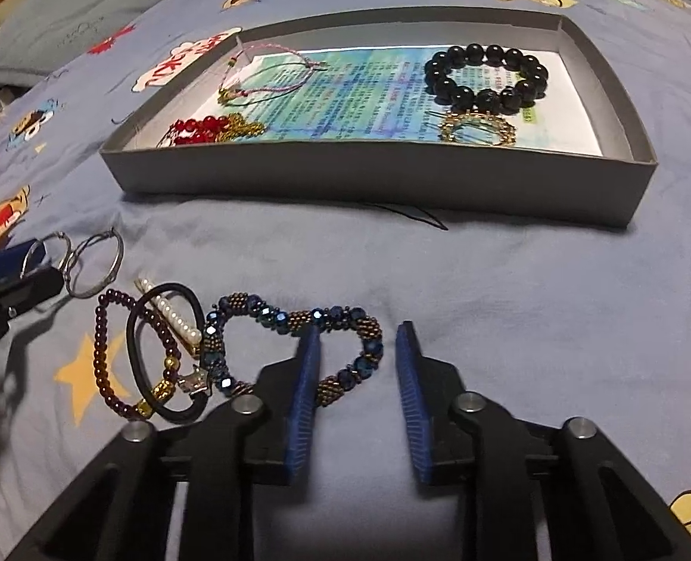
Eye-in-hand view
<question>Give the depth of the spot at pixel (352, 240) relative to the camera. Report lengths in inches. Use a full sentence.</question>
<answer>The spot at pixel (352, 240) lies at roughly 5.7 in from the camera.</answer>
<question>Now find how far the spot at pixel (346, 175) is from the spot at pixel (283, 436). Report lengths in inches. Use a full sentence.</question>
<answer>Between the spot at pixel (283, 436) and the spot at pixel (346, 175), the distance is 4.2 in.</answer>
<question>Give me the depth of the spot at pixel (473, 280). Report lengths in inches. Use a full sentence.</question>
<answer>The estimated depth of the spot at pixel (473, 280) from the camera is 4.8 in.</answer>
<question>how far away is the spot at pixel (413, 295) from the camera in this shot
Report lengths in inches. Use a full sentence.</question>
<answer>By my estimate, the spot at pixel (413, 295) is 4.9 in from the camera.</answer>
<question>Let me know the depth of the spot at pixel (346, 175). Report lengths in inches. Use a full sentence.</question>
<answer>Measured from the camera, the spot at pixel (346, 175) is 5.7 in away.</answer>
